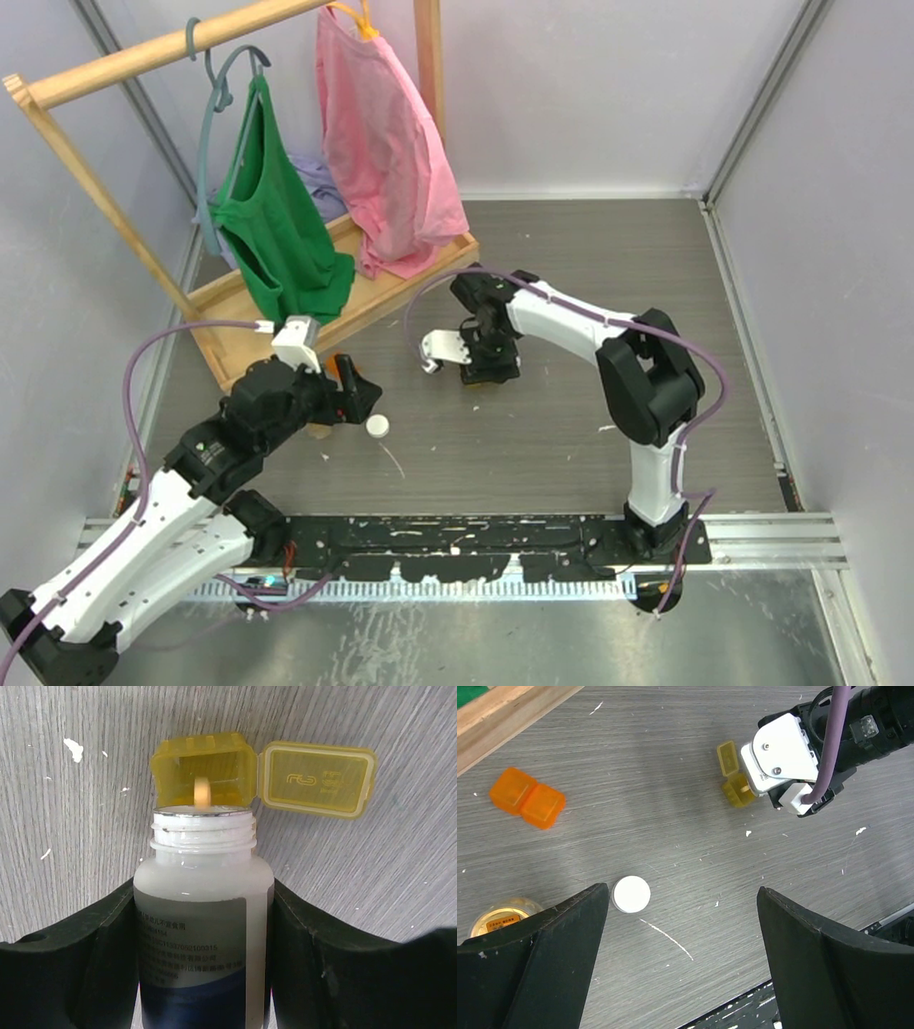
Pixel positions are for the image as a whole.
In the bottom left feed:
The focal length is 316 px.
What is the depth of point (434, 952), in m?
0.037
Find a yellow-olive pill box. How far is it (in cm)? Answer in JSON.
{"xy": [204, 772], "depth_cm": 12.7}
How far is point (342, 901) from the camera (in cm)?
21.3
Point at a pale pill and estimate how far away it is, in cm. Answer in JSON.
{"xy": [203, 793], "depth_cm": 12.1}
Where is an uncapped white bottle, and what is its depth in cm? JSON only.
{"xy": [197, 924], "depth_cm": 9.3}
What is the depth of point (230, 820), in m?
0.096
